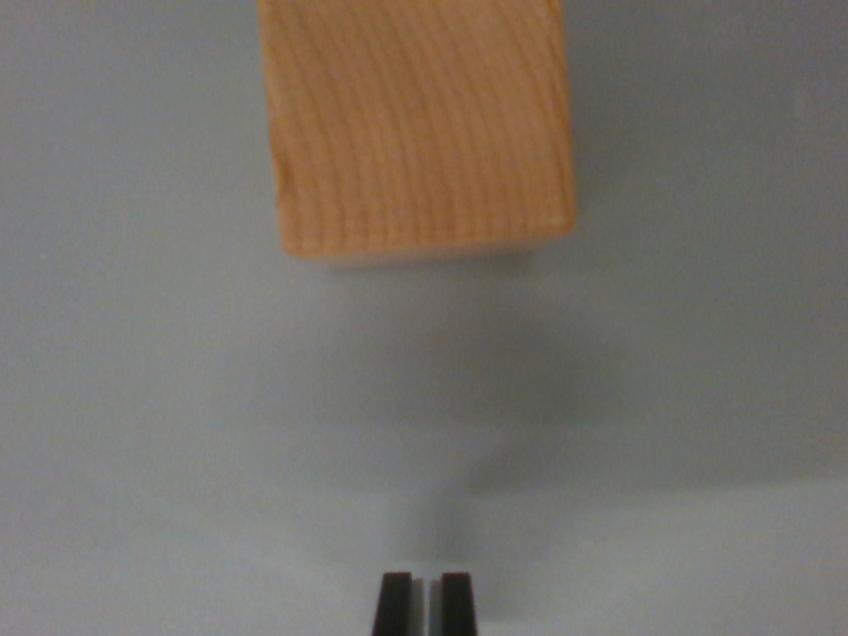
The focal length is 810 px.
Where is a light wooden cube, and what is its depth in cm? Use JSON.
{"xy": [419, 111], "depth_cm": 11.9}
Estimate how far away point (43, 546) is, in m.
0.17
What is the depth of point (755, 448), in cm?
16.6
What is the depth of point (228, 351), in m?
0.16
